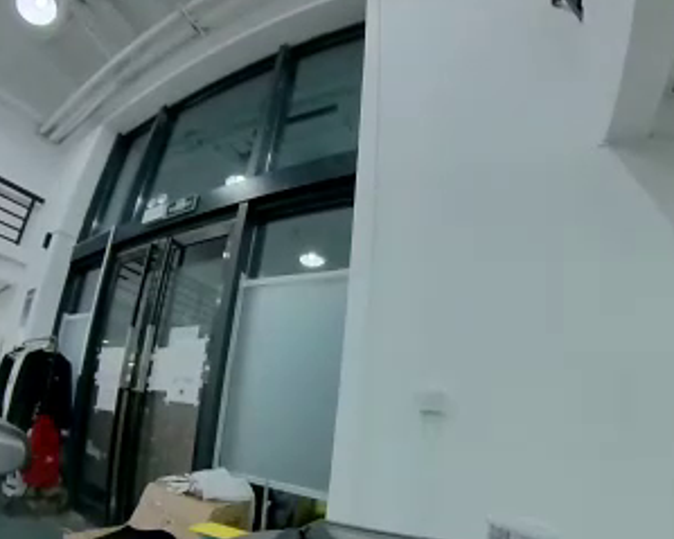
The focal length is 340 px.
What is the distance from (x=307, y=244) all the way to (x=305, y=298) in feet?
1.37

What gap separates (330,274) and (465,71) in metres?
1.41

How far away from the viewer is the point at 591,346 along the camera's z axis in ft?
3.53

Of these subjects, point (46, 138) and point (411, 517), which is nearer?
point (411, 517)

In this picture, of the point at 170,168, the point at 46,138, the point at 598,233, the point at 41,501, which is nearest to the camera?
the point at 598,233

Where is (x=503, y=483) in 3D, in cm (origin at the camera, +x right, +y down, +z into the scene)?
(60.7, 71.3, 97.4)

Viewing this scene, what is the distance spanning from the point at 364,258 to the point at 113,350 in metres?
2.37

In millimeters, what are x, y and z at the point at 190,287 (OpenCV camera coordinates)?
(-1103, 103, 2470)

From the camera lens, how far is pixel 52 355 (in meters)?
2.45

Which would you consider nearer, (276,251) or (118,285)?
(276,251)

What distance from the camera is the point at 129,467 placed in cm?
198.9

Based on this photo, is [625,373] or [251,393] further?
[251,393]

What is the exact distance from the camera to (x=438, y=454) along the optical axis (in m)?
1.10

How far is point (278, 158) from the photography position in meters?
2.85

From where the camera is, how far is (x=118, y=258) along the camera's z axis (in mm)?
3044

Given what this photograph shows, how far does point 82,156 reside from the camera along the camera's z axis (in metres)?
3.91

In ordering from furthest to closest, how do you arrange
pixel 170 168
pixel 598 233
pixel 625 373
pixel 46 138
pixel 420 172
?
pixel 46 138 → pixel 170 168 → pixel 420 172 → pixel 598 233 → pixel 625 373

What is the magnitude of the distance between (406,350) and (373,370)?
161mm

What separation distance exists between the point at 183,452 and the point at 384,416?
1.48 metres

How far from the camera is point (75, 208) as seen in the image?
358.6 cm

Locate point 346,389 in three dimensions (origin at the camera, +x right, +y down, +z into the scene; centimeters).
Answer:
(4.1, 48.6, 134.0)

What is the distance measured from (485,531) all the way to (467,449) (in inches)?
12.01

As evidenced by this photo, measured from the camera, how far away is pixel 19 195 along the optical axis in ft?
12.47
